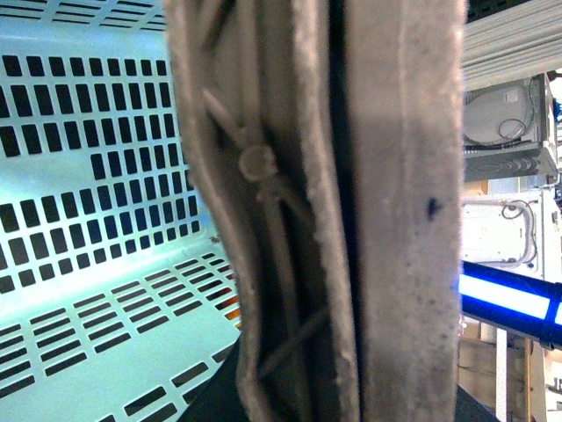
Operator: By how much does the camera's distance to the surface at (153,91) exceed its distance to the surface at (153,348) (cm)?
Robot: around 5.1 centimeters
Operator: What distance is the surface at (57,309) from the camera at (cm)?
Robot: around 28.2 centimeters
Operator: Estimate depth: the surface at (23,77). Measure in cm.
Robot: around 23.6 centimeters
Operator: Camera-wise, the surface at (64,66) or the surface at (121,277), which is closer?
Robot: the surface at (64,66)
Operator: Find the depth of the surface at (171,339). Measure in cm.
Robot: around 25.2 centimeters
